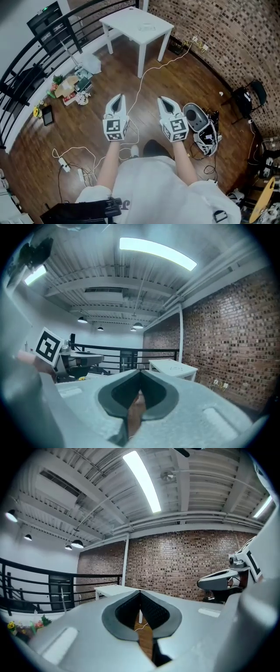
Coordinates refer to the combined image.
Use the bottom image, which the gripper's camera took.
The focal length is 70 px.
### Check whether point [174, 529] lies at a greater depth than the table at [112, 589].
yes

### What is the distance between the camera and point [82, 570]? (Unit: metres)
3.95 m

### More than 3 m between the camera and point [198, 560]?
no

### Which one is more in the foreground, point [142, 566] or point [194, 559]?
point [194, 559]

